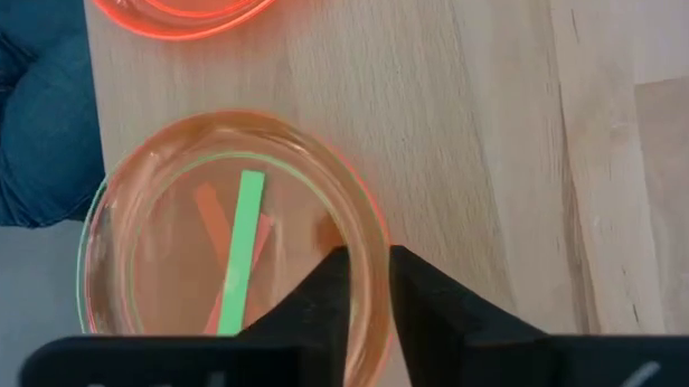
Query: For this image, determine the depth of pixel <443, 242>.
Options: 68 mm | 148 mm | 320 mm | 691 mm
Result: 148 mm
Query: What's the range from the camera to pixel <512, 187>?
Options: 280 mm | 133 mm | 588 mm
Result: 280 mm
Query: What's the spatial distance between pixel <443, 242> and pixel <203, 142>?
Options: 119 mm | 189 mm | 298 mm
Result: 119 mm
